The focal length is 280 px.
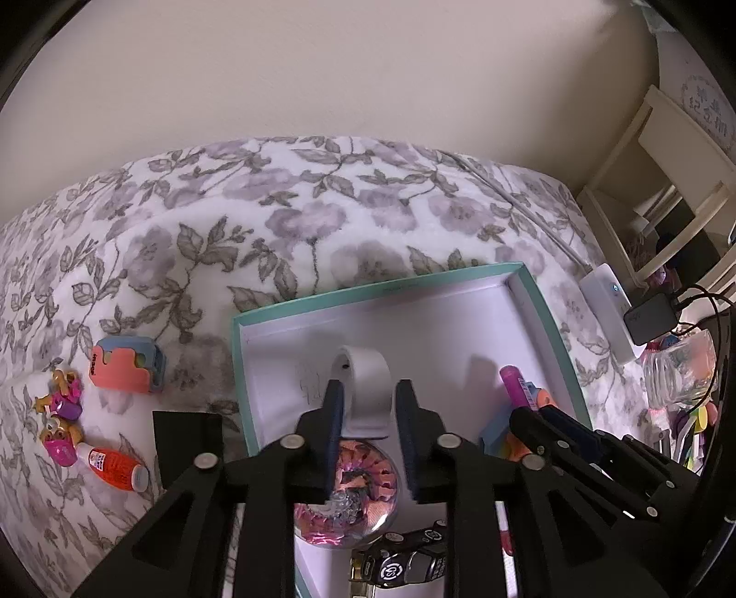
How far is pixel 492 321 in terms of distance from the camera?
21.7cm

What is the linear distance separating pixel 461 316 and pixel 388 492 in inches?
5.60

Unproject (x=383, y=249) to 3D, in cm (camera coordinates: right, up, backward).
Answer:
(1.4, 5.7, -23.5)

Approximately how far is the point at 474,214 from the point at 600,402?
0.24 m

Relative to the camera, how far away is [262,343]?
0.18 m

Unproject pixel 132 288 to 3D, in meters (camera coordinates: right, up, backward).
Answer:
(-0.210, 0.025, -0.189)

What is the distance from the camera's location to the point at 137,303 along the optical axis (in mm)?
184

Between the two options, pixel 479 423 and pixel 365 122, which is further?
pixel 365 122

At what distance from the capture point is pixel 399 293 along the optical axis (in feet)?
0.66

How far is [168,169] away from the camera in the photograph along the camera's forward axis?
256mm

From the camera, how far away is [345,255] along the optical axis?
228 mm

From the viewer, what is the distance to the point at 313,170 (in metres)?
0.27

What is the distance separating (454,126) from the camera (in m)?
0.31

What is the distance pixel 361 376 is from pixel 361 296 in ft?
0.23

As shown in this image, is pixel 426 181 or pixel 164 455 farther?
pixel 426 181

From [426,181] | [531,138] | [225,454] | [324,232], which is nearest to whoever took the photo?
[225,454]

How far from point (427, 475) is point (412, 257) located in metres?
0.19

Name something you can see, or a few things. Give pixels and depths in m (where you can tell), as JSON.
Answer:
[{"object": "orange bottle", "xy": [113, 467]}, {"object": "black square", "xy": [186, 442], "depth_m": 0.128}, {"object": "teal box", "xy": [377, 288], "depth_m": 0.188}, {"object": "pink glitter dome", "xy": [345, 488], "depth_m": 0.133}, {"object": "black watch", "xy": [400, 566]}, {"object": "white looped band", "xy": [361, 368]}]
